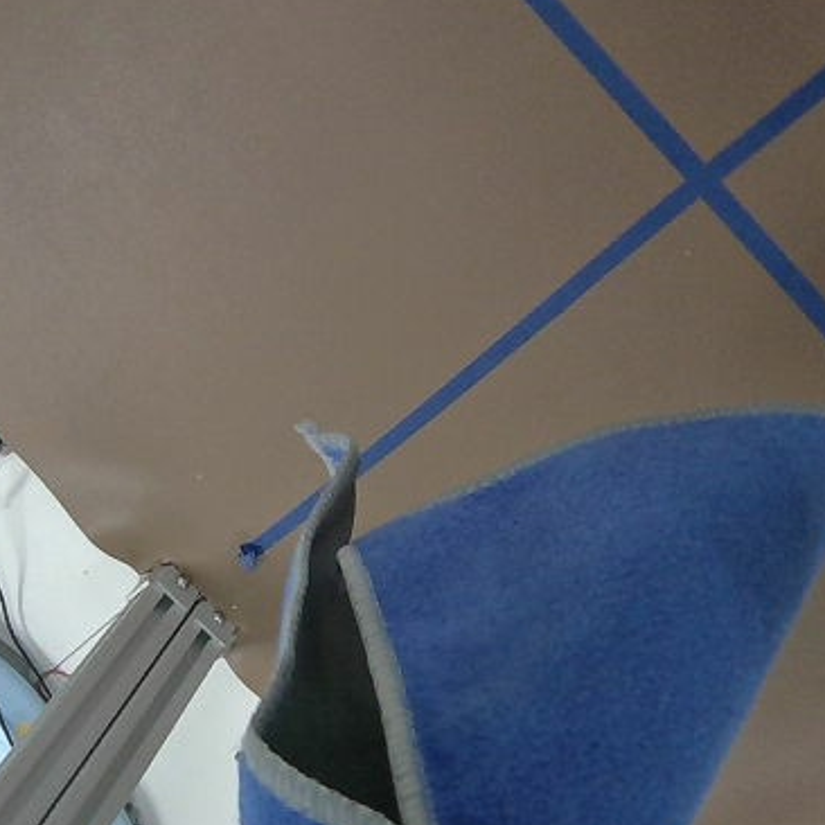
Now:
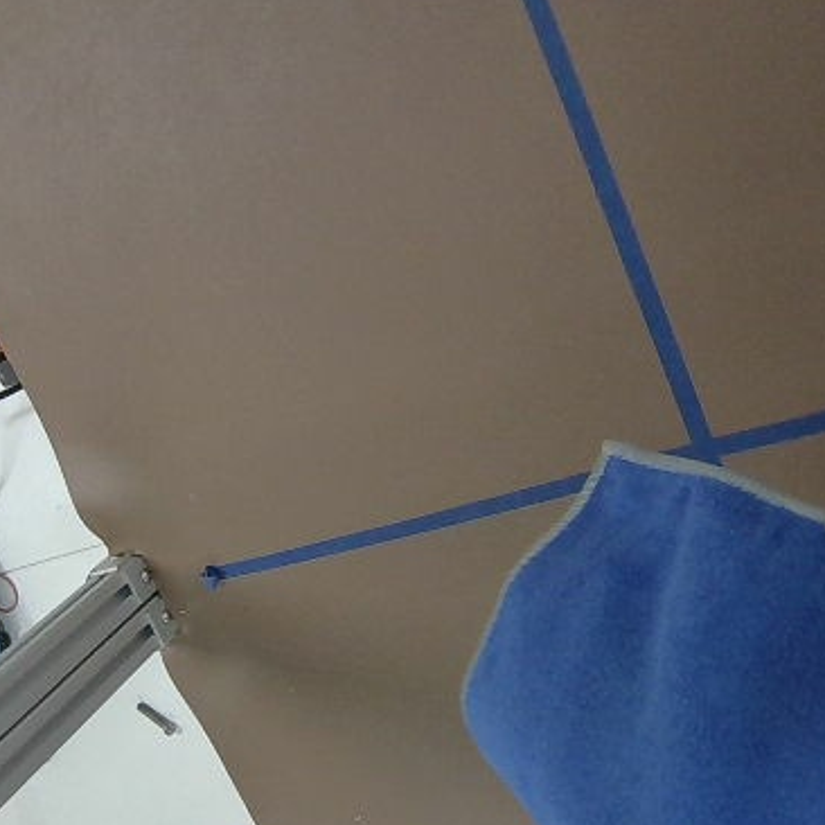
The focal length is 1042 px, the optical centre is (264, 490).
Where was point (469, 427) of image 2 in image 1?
[450, 268]
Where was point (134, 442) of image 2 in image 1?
[122, 442]
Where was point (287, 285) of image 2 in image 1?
[212, 200]
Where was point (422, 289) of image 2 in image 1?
[347, 141]
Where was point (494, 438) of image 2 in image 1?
[480, 269]
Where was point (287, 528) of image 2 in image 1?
[306, 467]
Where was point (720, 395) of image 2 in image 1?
[694, 112]
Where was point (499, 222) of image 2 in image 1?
[396, 31]
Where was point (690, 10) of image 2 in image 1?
out of view
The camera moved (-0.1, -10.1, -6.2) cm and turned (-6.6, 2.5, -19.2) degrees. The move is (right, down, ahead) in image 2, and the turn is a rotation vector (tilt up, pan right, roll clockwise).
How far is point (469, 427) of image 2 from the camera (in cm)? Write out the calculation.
Match in image 1: (450, 268)
Lens distortion: small
Corrected for the turn = (450, 268) rotated by (6.6, -2.5, 19.2) degrees = (493, 212)
Parallax in y = 212 - 427 = -215 px
Pixels from centre = 212 - 490 = -278 px
Depth = (focal length × move down - pixels from centre × move ahead) / parallax = (1042 × (-10.1) - (-278) × (-6.2)) / (-215) = (-10524.2 - 1723.6) / (-215) = -12247.8 / (-215) = 57.0 cm
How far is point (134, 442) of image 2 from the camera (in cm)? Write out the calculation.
Match in image 1: (122, 442)
Lens distortion: small
Corrected for the turn = (122, 442) rotated by (6.6, -2.5, 19.2) degrees = (118, 269)
Parallax in y = 269 - 442 = -173 px
Pixels from centre = 269 - 490 = -221 px
Depth = (focal length × move down - pixels from centre × move ahead) / parallax = (1042 × (-10.1) - (-221) × (-6.2)) / (-173) = (-10524.2 - 1370.2) / (-173) = -11894.4 / (-173) = 68.8 cm
